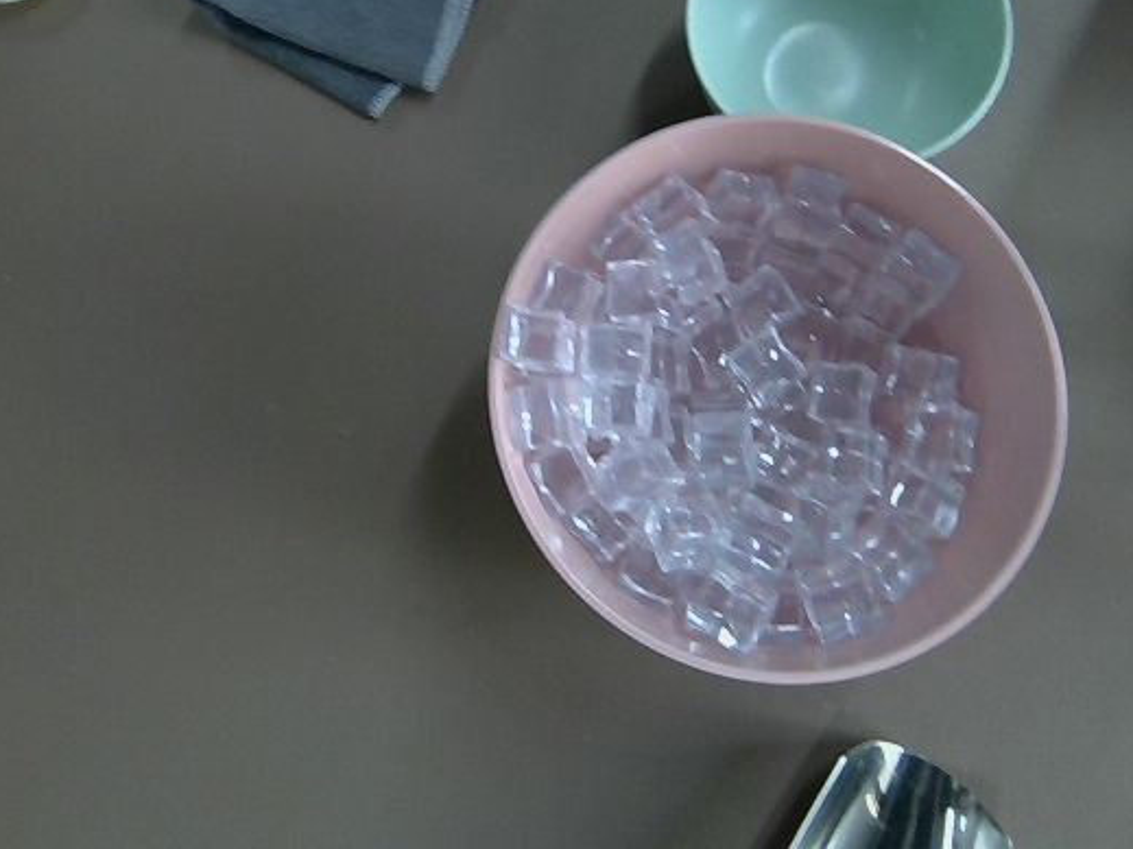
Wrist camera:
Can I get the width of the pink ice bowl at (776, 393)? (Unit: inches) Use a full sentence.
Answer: The real-world width of the pink ice bowl at (776, 393) is close to 7.8 in.
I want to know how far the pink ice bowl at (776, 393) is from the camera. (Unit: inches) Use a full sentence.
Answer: The depth of the pink ice bowl at (776, 393) is 15.6 in.
